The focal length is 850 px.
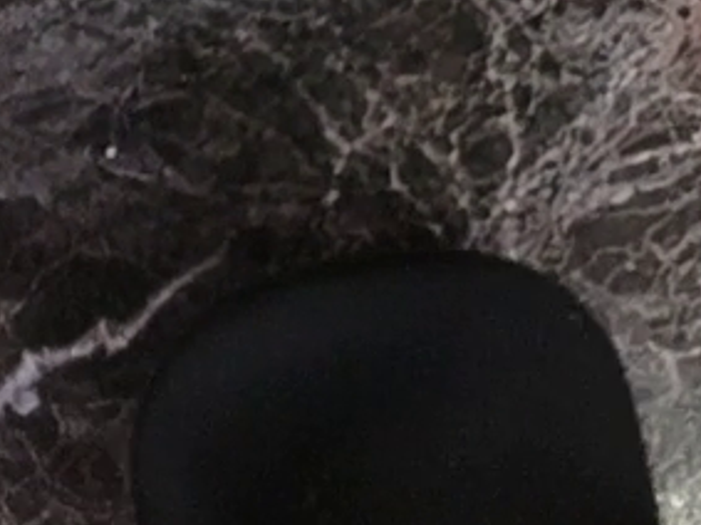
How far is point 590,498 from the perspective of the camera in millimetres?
112

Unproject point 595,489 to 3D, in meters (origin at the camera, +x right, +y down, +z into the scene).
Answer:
(0.033, 0.032, 0.113)

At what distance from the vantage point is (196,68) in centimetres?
12.1

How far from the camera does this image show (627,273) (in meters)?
0.122

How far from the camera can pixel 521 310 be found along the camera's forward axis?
0.380 ft

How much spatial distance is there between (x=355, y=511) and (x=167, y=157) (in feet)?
0.184

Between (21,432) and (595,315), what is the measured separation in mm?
87

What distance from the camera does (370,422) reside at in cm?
10.8

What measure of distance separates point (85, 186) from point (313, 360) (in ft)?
0.139

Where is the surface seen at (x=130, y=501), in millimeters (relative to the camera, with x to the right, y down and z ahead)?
(-33, 36, 122)

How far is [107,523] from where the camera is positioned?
12.1 cm

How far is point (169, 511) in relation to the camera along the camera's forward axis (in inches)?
4.45

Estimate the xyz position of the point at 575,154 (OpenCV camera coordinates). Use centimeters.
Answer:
(3.3, -1.6, 12.2)

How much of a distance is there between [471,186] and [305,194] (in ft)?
0.078

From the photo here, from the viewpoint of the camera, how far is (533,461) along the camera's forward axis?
0.364 ft

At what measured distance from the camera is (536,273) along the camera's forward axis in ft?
0.393

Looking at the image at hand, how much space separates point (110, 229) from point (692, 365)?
89 mm

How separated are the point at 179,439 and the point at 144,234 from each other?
0.098ft
